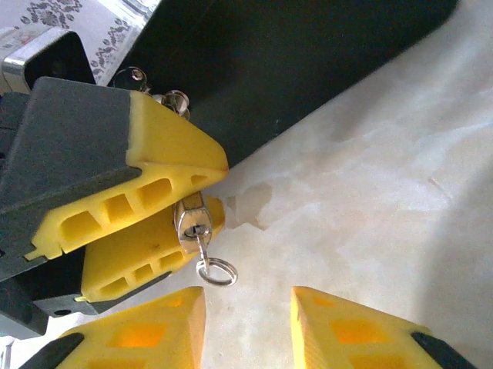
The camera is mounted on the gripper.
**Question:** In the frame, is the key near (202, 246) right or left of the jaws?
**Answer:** left

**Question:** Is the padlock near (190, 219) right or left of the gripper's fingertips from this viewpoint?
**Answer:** left

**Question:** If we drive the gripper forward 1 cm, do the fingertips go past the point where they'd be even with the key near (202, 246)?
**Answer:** no

